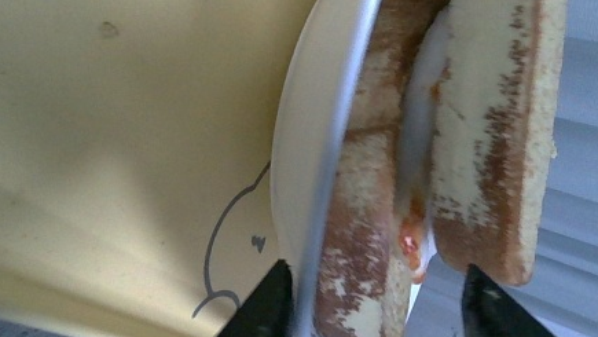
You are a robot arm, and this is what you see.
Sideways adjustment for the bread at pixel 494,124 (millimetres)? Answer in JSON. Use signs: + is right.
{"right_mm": 21}
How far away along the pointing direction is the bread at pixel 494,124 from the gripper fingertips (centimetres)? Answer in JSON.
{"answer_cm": 1.2}
